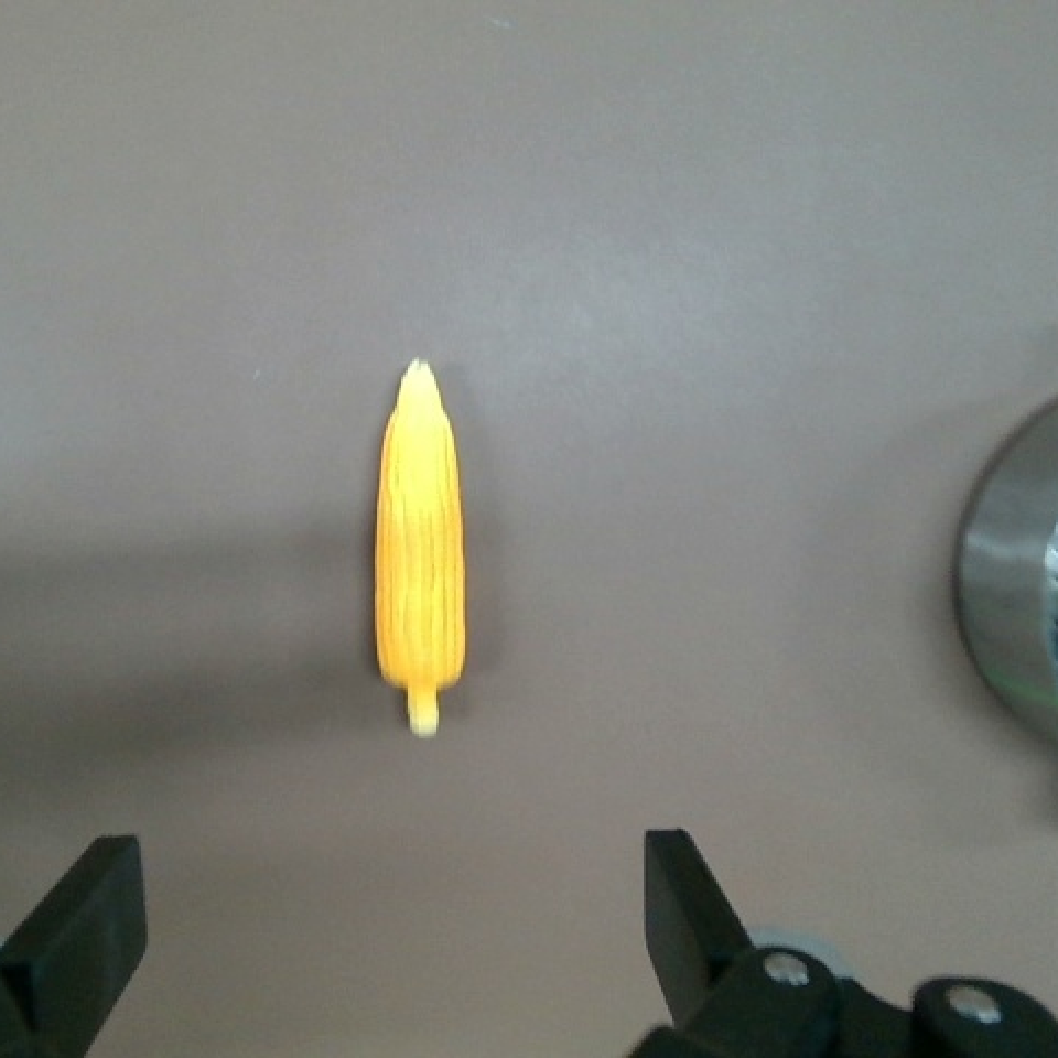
Query: Width of the corn seen at (419, 554) please. Measure in millimetres. Reply in plain English.
Result: 48 millimetres
Query: How far does the corn seen at (419, 554) extend at its longest (millimetres)? Reply in plain English.
Result: It measures roughly 214 millimetres.
Query: depth from camera for the corn seen at (419, 554)
Measure in millimetres. Reply in plain English.
Result: About 463 millimetres from the camera.
